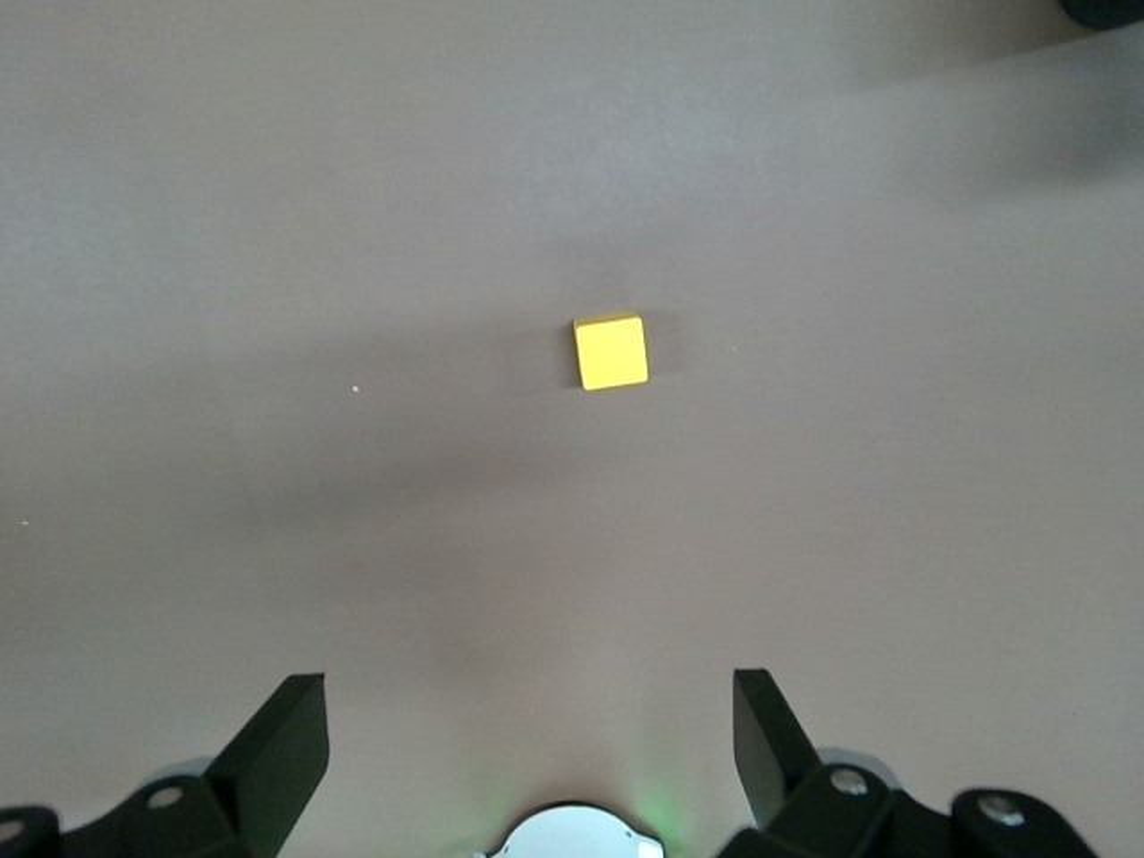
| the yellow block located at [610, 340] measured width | 4.7 centimetres |
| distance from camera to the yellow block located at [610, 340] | 51.1 centimetres |
